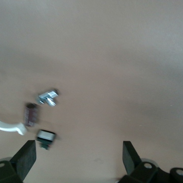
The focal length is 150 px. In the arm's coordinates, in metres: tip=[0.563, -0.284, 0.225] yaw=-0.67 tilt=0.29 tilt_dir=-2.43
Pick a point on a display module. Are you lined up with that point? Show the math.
Display module: pixel (45, 138)
Where the gripper would land: (89, 84)
Offset right in the image ≈ -0.125 m
Offset up in the image ≈ -0.154 m
Image right, in the arm's axes = (cos(yaw), sin(yaw)) = (cos(-0.67), sin(-0.67)) = (0.784, -0.621)
Image up, in the arm's axes = (-sin(yaw), cos(yaw)) = (0.621, 0.784)
Move = offset right · image right + offset up · image up = -0.125 · (0.784, -0.621) + (-0.154) · (0.621, 0.784) = (-0.194, -0.043) m
New position = tip + move = (0.563, -0.284) + (-0.194, -0.043) = (0.369, -0.327) m
Length of the move = √((-0.194)² + (-0.043)²) = 0.199 m
Lined up (within 0.02 m)? 0.199 ≥ 0.02, so no
